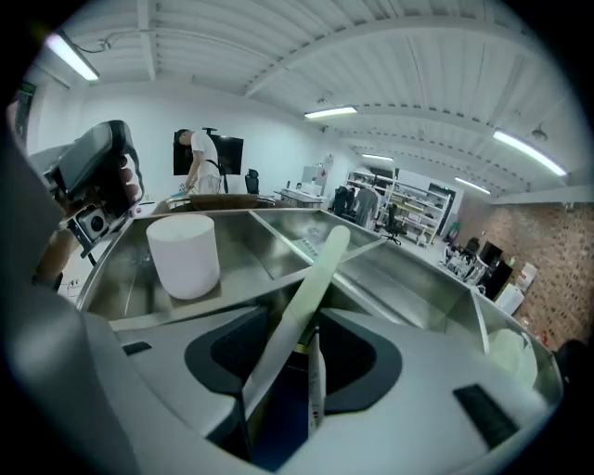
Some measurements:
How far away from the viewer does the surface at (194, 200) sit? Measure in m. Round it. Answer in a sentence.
The z-distance from the camera to the surface at (194, 200) is 0.4m.

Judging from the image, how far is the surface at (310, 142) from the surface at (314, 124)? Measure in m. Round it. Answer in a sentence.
The Euclidean distance from the surface at (310, 142) to the surface at (314, 124) measures 0.5m.

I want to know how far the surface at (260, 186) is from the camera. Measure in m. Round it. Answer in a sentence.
The surface at (260, 186) has a depth from the camera of 3.2m.

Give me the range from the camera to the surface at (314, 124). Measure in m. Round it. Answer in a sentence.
From where the picture was taken, the surface at (314, 124) is about 3.3m away.

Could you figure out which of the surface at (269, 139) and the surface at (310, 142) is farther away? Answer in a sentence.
Out of the surface at (269, 139) and the surface at (310, 142), the one further from the camera is the surface at (310, 142).

